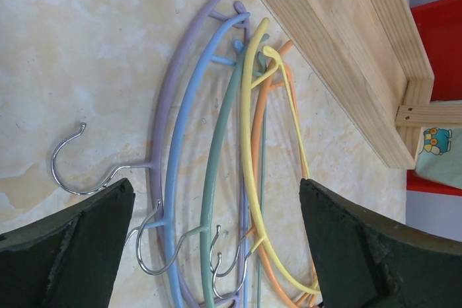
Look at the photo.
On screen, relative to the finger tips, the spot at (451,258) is lower.
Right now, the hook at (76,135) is 133 mm from the gripper tips.
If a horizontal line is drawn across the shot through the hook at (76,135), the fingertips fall below it.
